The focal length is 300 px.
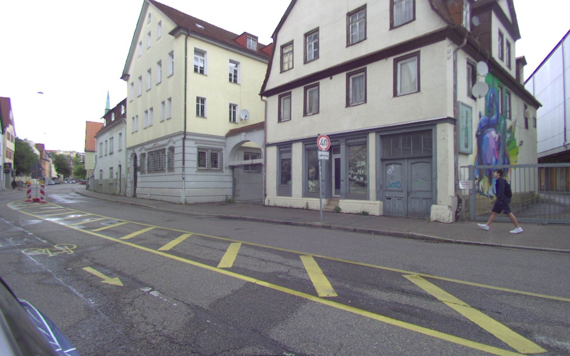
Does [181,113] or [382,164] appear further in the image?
[181,113]

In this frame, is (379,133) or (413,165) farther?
(379,133)

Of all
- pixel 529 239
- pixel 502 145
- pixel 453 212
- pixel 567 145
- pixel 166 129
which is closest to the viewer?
pixel 529 239

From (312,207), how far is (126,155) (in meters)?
21.2

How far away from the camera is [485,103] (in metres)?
13.3

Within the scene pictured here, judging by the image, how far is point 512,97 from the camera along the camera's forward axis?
1659cm

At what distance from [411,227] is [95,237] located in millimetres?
9321

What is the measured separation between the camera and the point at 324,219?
1175cm

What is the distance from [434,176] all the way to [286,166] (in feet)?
25.8

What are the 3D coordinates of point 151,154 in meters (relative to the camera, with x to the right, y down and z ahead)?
(-10.11, -1.71, 23.22)

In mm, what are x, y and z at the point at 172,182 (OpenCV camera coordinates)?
(-7276, 348, 19948)

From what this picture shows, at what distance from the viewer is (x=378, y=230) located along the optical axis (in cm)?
921

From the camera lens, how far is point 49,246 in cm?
684

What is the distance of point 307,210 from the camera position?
15.0 m

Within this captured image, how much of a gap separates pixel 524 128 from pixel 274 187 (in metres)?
15.6

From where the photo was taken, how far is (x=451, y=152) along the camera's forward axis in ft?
34.7

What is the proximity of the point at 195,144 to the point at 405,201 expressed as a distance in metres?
13.5

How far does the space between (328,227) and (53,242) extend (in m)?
7.80

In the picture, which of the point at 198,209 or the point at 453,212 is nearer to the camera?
the point at 453,212

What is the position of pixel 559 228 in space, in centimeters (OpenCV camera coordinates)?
(834, 149, 887)

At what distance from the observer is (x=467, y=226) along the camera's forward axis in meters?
9.53

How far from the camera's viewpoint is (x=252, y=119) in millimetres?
22485

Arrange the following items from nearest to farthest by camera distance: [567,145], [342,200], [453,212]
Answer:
[453,212] → [342,200] → [567,145]
